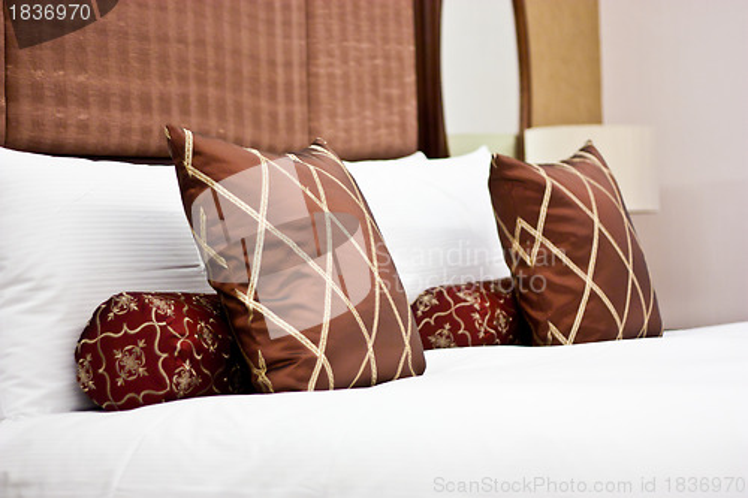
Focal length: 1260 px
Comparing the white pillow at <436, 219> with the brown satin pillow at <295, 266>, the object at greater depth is the white pillow.
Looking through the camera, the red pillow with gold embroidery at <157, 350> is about 6.1 ft away.
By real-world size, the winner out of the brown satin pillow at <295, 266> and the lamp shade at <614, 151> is the brown satin pillow.
